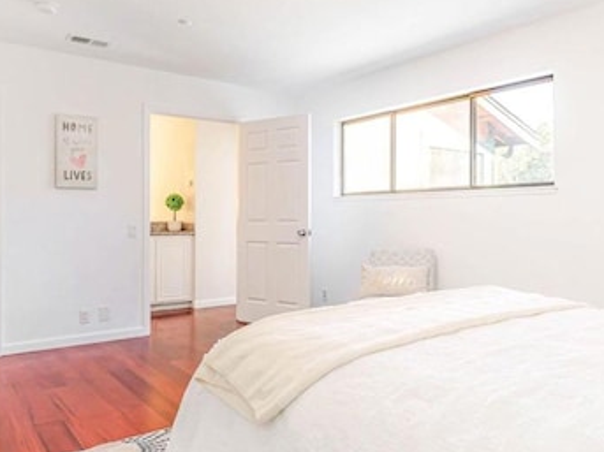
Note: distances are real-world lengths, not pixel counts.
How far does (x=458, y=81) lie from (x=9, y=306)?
3947 millimetres

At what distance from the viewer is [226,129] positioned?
251 inches

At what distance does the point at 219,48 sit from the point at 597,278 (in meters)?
3.27

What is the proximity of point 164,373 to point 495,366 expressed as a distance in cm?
293

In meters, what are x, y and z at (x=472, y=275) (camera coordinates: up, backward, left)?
(-0.37, -3.67, -1.30)

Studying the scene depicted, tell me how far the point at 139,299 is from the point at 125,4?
262cm

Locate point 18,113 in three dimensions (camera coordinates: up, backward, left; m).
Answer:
(0.90, -4.32, 2.23)

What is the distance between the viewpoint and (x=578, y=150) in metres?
3.02

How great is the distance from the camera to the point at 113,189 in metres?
4.72

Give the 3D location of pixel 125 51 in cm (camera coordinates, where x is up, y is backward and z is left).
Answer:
(144, -432, 142)

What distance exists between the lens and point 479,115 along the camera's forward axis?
380 cm

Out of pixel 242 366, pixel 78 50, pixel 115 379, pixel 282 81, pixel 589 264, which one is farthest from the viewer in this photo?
pixel 282 81

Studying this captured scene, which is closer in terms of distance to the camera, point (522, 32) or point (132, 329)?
point (522, 32)

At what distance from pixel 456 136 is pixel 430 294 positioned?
7.41ft

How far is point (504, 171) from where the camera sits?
360cm

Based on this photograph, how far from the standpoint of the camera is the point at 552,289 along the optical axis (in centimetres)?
315

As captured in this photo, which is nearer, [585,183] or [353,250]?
[585,183]

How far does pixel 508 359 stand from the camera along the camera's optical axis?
1.22 m

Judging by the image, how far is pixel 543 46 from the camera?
3.20 metres

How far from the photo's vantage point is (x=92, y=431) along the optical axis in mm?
2699

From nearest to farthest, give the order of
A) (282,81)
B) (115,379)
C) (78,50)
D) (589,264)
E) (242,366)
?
(242,366) < (589,264) < (115,379) < (78,50) < (282,81)

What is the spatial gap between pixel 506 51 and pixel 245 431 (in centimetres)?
321

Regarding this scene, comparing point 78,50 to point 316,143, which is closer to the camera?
point 78,50
